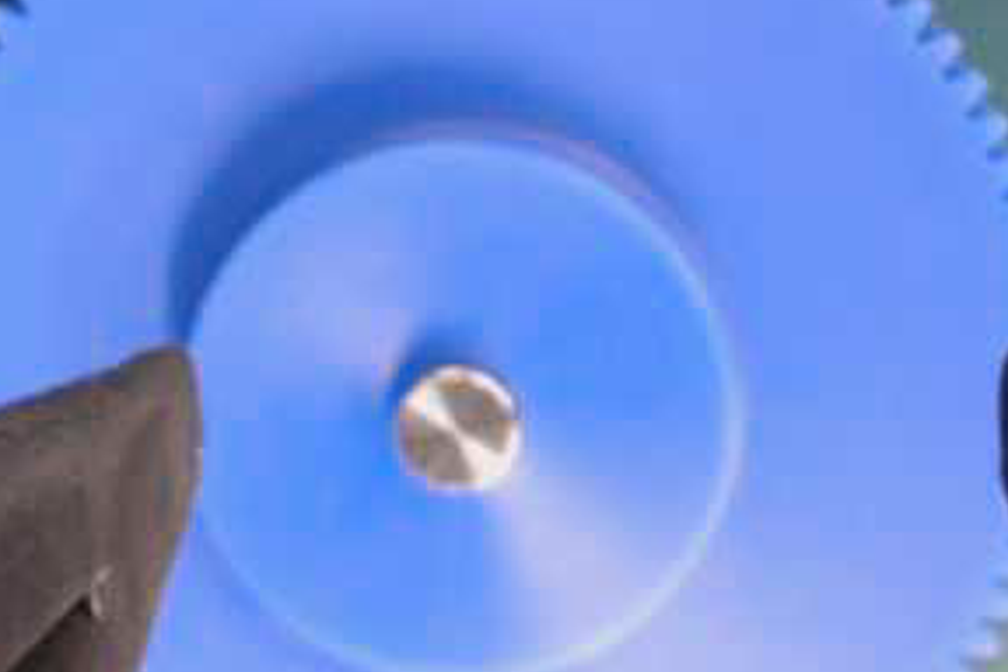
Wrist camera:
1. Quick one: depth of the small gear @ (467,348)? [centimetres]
The camera sees the small gear @ (467,348) at a depth of 19.1 centimetres.
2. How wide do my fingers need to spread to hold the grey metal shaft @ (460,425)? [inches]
A gripper closing on the grey metal shaft @ (460,425) needs an opening of about 0.4 inches.
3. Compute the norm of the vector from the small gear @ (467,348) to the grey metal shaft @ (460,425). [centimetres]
The real-world distance between the small gear @ (467,348) and the grey metal shaft @ (460,425) is approximately 0.7 centimetres.
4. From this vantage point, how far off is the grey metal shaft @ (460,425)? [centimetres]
Measured from the camera, the grey metal shaft @ (460,425) is 19.0 centimetres away.
